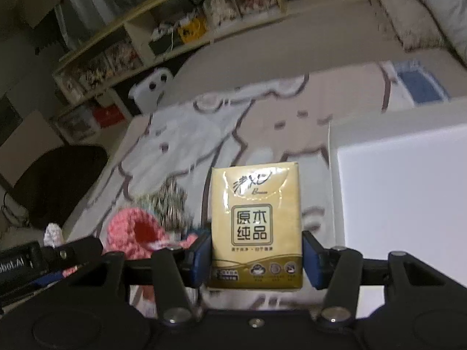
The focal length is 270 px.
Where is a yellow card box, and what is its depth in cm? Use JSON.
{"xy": [256, 200], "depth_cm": 12.8}
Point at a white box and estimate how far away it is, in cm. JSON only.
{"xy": [438, 182], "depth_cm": 30.1}
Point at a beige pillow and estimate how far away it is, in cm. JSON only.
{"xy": [414, 24], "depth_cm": 55.1}
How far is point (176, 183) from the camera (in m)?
0.49
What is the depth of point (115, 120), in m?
1.45
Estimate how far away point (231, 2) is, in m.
1.01
